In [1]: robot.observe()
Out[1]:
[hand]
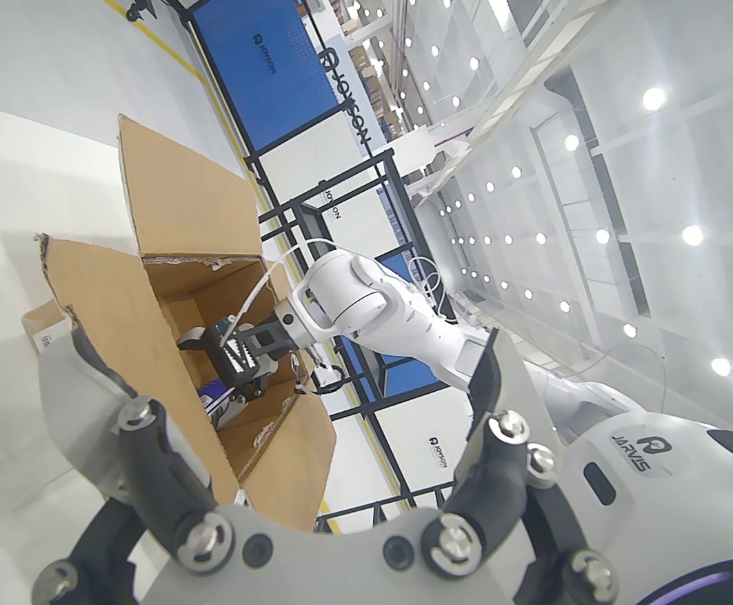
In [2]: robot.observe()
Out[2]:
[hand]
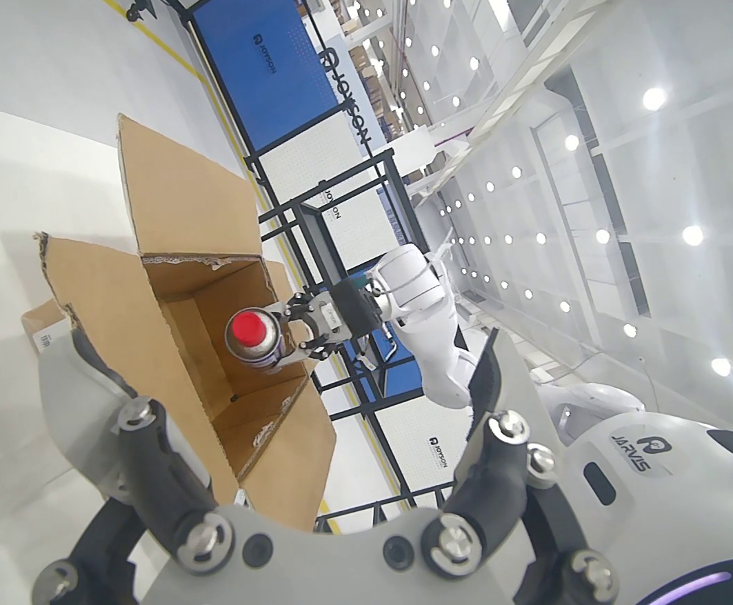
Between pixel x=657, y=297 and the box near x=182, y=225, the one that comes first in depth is the box near x=182, y=225.
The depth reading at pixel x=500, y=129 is 5458 mm.
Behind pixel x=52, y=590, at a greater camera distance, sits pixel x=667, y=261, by 4287 mm.
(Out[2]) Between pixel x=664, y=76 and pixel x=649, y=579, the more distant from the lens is pixel x=664, y=76.
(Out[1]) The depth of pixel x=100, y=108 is 1425 mm.
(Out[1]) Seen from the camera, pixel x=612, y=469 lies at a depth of 410 mm.
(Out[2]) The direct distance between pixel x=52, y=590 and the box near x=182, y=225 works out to 346 mm.
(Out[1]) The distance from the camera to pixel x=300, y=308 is 419 mm.
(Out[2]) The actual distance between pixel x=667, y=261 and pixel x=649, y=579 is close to 5379 mm.
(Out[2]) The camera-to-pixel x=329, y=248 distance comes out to 1360 mm.
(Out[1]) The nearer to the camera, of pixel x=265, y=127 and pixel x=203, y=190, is pixel x=203, y=190.
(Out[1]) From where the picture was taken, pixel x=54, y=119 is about 1141 mm away.
